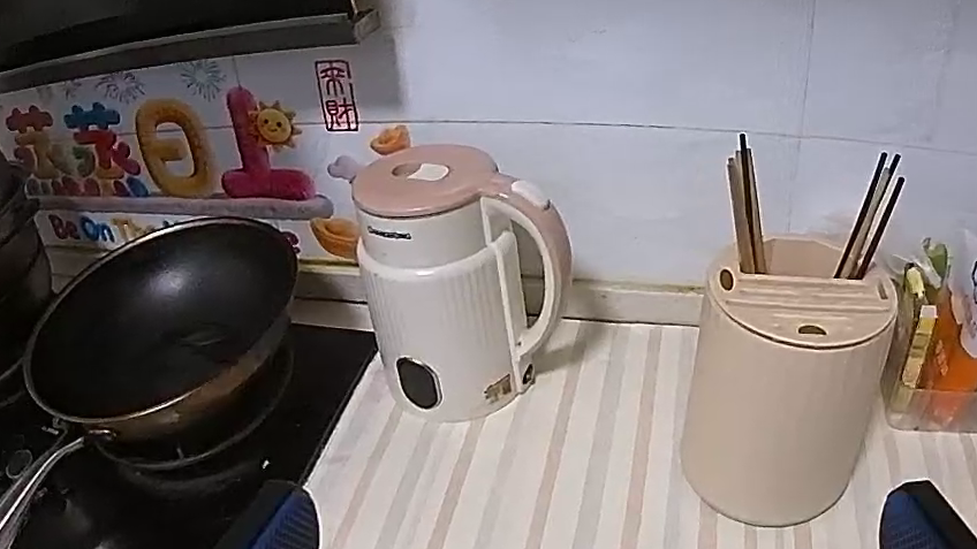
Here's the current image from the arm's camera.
the depth move for the black pan at 160,323 to reach the cream utensil holder at 782,390, relative to the camera, is closer
Left/right direction to push the black pan at 160,323 to the cream utensil holder at 782,390: right.
